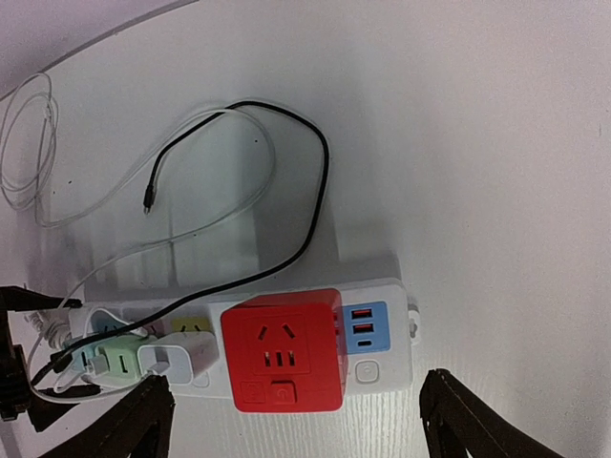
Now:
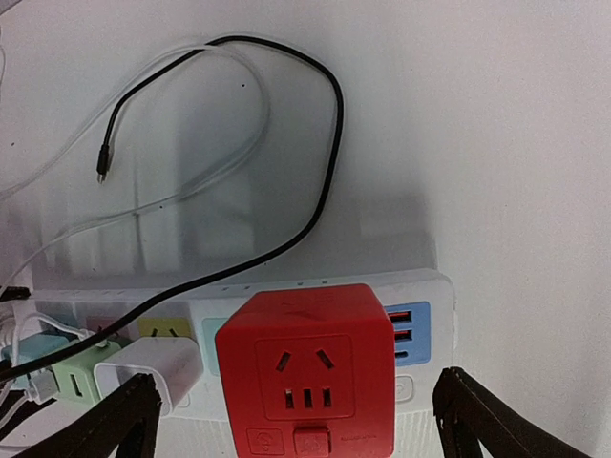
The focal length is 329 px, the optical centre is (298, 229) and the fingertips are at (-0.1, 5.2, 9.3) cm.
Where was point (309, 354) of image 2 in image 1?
[278, 327]
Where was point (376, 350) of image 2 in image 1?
[322, 325]
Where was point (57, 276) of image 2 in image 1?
[106, 291]
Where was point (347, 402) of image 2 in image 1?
[305, 362]
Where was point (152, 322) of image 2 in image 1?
[181, 321]
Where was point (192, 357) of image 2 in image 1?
[210, 344]
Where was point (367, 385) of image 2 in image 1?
[321, 349]
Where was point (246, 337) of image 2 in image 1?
[239, 316]
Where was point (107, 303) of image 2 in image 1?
[148, 308]
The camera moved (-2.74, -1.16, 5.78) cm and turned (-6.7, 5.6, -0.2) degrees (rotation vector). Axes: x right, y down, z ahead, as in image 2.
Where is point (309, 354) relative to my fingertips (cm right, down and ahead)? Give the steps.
In image 1: (278, 327)
Lens distortion: small
Corrected for the turn = (278, 327) rotated by (6.7, -5.6, 0.2) degrees = (246, 287)
Parallax in y = 287 - 354 = -67 px
Pixels from centre = 287 - 229 = 58 px
Depth = (focal length * move down - pixels from centre * move ahead) / parallax = (329 * (-1.16) - 58 * 5.78) / (-67) = (-381.64 - 335.24) / (-67) = -716.88 / (-67) = 10.7 cm
Right of the camera ≈ 0.4 cm
Down from the camera ≈ 4.3 cm
Offset = (right, down, depth) - fingertips = (0.4, 4.3, 10.7) - (-0.1, 5.2, 9.3) = (0.5, -0.9, 1.4) cm
If I closed now, would that point be between the fingertips? no
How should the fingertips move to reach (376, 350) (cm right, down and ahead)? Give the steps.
In image 1: (322, 325)
Lens distortion: small
Corrected for the turn = (322, 325) rotated by (6.7, -5.6, 0.2) degrees = (289, 284)
Parallax in x = 289 - 376 = -87 px
Pixels from centre = 289 - 298 = -9 px
Depth = (focal length * move right - pixels from centre * move ahead) / parallax = (329 * (-2.74) - (-9) * 5.78) / (-87) = (-901.46 - (-52.02)) / (-87) = -849.44 / (-87) = 9.8 cm
Right of the camera ≈ 2.5 cm
Down from the camera ≈ 3.8 cm
Offset = (right, down, depth) - fingertips = (2.5, 3.8, 9.8) - (-0.1, 5.2, 9.3) = (2.6, -1.4, 0.5) cm
If I closed now, would that point be between the fingertips? maybe
